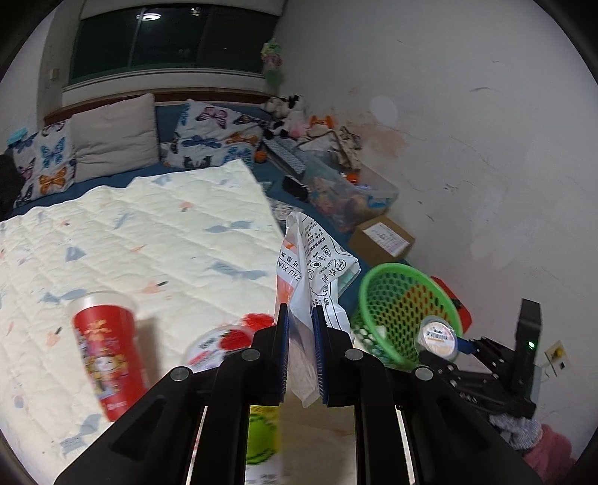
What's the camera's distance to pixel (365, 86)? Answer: That's 99.2 cm.
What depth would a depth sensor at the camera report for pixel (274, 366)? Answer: 7.0 cm.
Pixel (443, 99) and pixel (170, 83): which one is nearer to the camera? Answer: Pixel (443, 99) is in front.
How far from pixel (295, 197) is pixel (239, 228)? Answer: Around 81.5 cm.
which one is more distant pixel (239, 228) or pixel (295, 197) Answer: My answer is pixel (295, 197).
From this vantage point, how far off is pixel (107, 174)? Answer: Approximately 95.3 cm.
